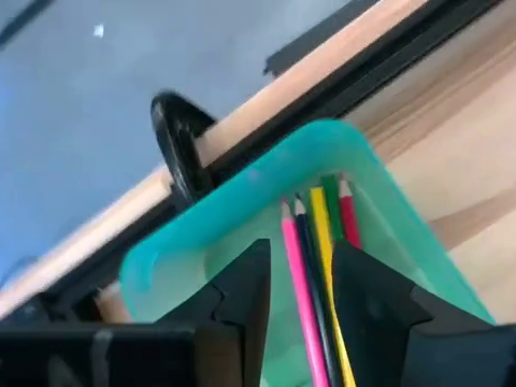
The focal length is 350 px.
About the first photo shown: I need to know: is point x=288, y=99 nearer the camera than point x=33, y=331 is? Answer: nope
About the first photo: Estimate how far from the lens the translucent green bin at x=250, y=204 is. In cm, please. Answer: 20 centimeters
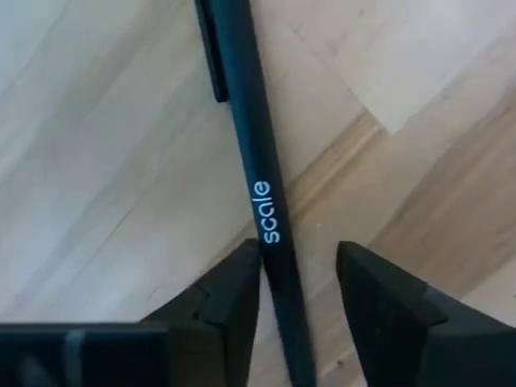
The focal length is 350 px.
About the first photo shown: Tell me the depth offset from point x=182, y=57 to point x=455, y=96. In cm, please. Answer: -79 centimeters
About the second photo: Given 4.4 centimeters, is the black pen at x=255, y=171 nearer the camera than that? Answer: nope
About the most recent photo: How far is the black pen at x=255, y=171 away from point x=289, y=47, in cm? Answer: 3 centimeters
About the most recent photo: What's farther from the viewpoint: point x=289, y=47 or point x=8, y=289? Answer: point x=8, y=289
